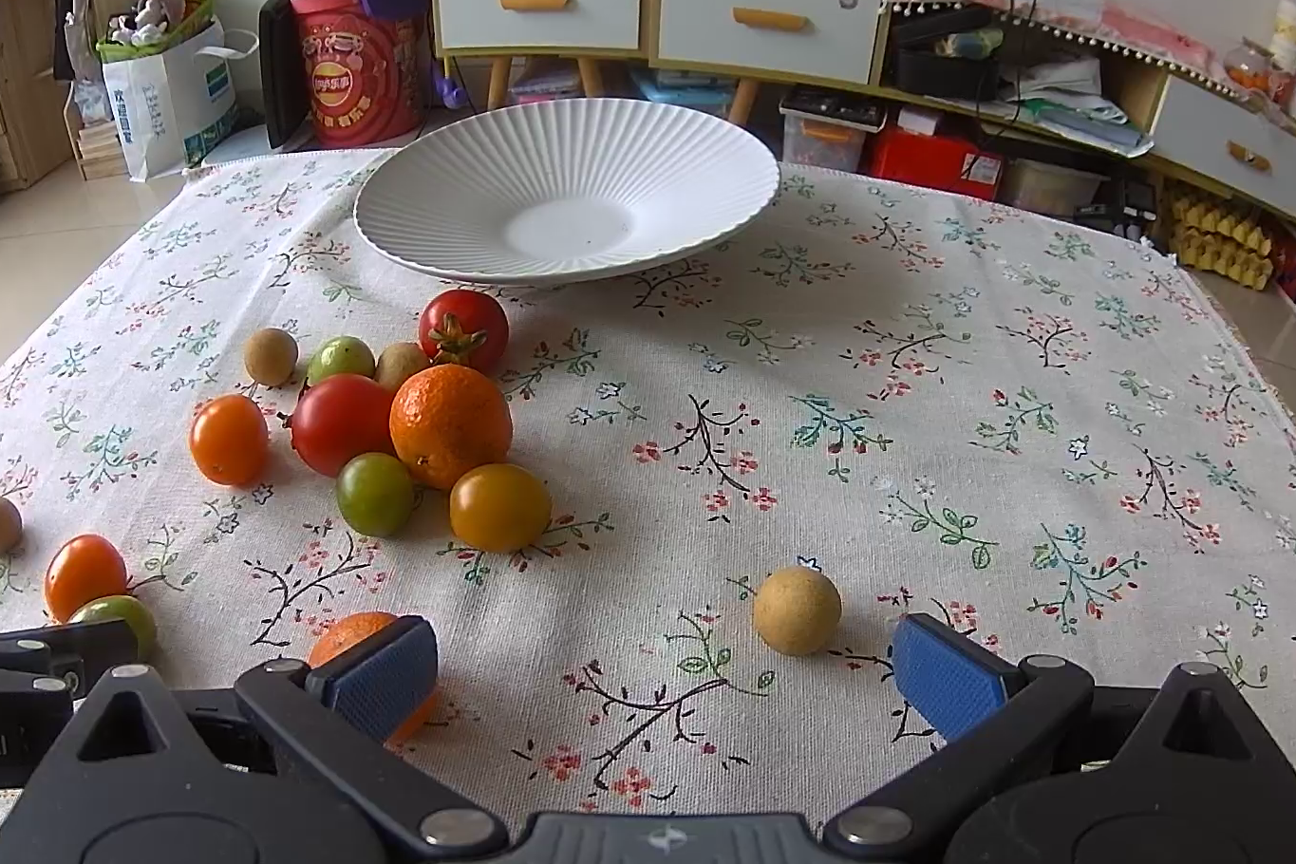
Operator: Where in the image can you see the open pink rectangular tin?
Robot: I don't see an open pink rectangular tin.
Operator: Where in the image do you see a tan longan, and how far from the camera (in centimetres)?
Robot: (797, 610), 19.2 centimetres
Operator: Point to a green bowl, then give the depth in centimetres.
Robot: I can't see the green bowl here.
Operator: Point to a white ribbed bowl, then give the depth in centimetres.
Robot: (567, 206), 36.7 centimetres
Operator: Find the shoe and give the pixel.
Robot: I'd need a view that shows the shoe, and this one doesn't.
